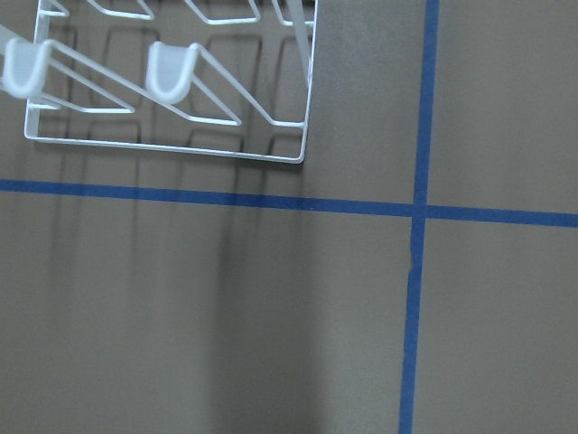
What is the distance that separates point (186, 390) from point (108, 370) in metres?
0.067

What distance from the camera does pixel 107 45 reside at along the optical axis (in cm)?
34.4

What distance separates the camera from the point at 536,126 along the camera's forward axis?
30.9 cm

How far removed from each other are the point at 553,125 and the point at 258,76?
22.5 cm

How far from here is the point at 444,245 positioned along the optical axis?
31.4cm

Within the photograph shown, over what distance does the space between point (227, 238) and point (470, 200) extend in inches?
7.43

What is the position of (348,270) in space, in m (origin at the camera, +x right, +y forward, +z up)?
(0.045, 0.321, -0.042)

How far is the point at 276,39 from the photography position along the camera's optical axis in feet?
1.085

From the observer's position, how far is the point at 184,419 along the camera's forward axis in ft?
1.088

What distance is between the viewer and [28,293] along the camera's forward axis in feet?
1.143

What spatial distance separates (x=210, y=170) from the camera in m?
0.334

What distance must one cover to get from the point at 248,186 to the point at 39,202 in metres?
0.179

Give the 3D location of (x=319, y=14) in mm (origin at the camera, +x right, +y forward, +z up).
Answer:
(23, 326, 157)

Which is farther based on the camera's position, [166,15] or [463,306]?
[166,15]

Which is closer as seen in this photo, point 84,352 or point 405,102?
point 405,102

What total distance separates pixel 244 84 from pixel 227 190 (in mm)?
85

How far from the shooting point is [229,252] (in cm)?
33.1

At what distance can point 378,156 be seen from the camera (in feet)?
1.052

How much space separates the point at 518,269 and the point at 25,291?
1.290 feet

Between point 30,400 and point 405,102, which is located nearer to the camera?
point 405,102

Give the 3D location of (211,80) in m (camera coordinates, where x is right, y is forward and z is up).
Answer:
(-0.063, 0.335, 0.109)
